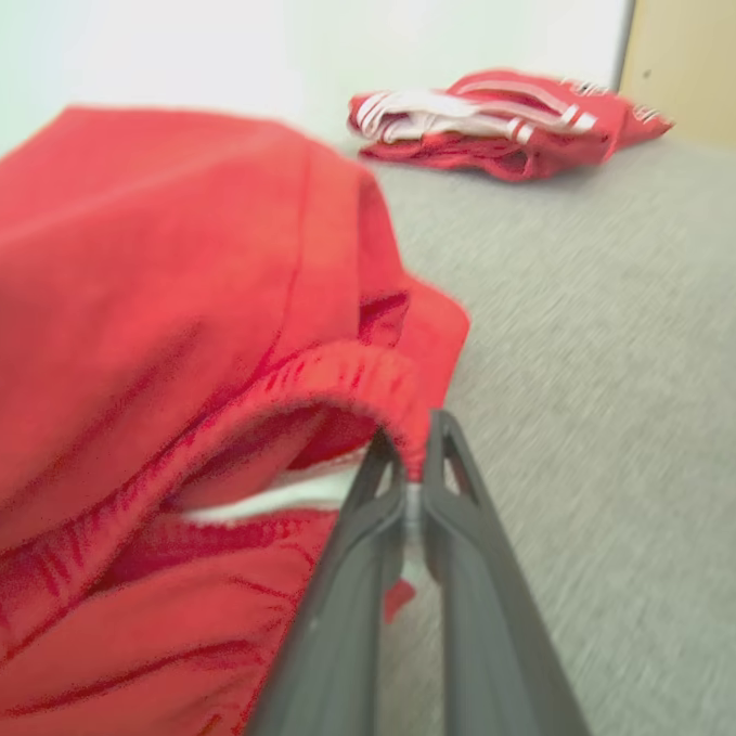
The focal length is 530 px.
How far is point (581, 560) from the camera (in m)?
0.138
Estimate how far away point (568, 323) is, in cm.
21.3
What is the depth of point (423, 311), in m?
0.180
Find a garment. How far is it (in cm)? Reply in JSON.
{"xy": [521, 126], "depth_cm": 30.2}
